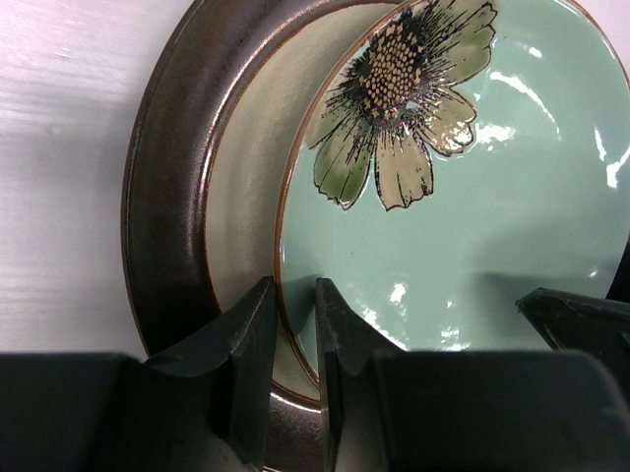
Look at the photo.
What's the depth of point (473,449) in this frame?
about 2.9 centimetres
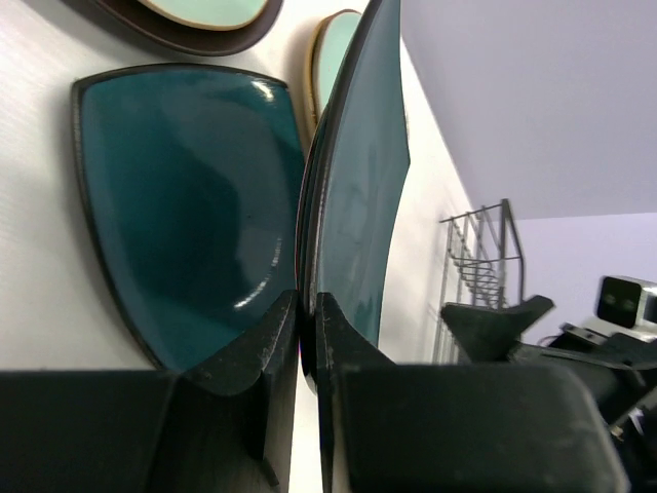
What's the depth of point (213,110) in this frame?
about 24.7 centimetres
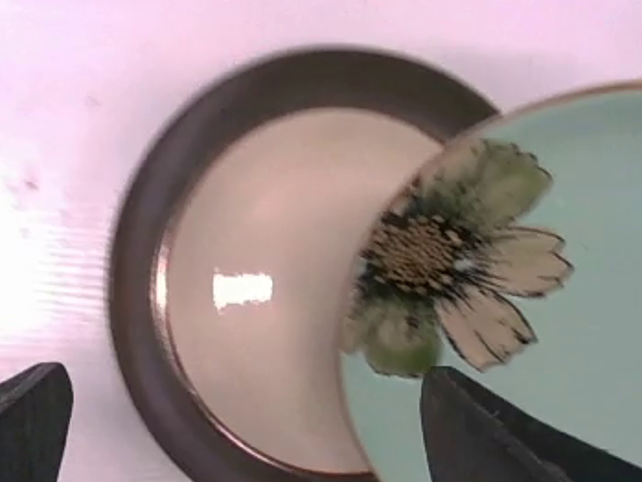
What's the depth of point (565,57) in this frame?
about 40.7 centimetres
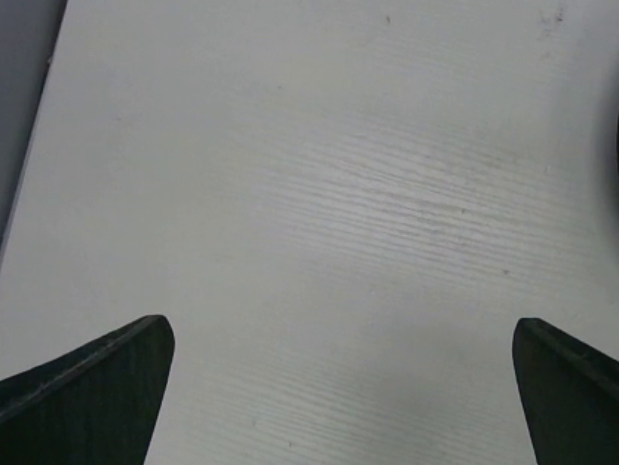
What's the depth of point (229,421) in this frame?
about 33.6 centimetres
